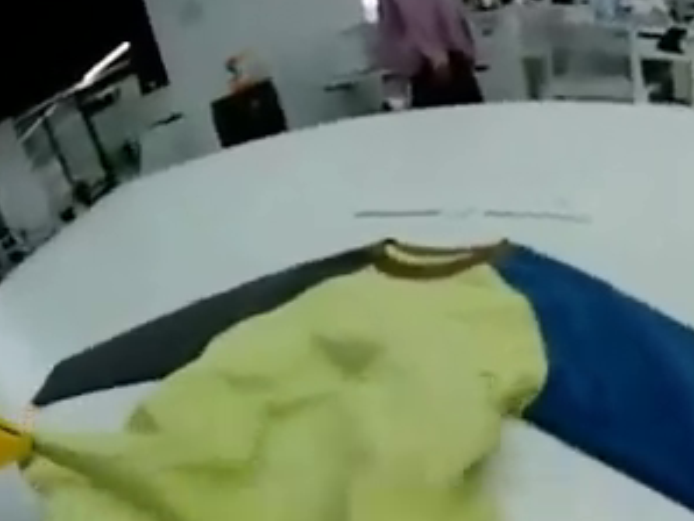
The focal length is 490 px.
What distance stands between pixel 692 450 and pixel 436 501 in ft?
0.458

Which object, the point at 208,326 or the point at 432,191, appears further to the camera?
the point at 432,191

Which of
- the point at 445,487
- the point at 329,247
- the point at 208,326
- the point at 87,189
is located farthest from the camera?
the point at 87,189

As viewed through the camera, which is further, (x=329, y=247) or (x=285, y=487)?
(x=329, y=247)

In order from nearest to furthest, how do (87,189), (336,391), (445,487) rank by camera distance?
1. (445,487)
2. (336,391)
3. (87,189)

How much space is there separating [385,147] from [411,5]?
3.805 ft

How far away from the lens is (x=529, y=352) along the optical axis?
0.293 metres

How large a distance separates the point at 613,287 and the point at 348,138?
828mm

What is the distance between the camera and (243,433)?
27.3cm

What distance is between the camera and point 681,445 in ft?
0.654

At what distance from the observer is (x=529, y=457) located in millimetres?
232

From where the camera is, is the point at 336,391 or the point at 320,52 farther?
the point at 320,52

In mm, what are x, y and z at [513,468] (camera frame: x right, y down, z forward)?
(86, 107, 228)

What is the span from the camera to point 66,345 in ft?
2.066

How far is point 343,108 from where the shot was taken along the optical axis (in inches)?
114.29

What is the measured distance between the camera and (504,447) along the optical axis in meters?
0.242

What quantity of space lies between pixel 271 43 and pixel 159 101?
1088mm

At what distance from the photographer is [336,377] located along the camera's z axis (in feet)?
0.998

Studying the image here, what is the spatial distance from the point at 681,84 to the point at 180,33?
291.0 cm

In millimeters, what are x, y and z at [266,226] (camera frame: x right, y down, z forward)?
(-114, -52, 700)

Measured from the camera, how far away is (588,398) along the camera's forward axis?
247mm

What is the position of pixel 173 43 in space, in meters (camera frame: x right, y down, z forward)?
(-1.234, -1.579, 3.074)

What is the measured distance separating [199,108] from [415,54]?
1898mm
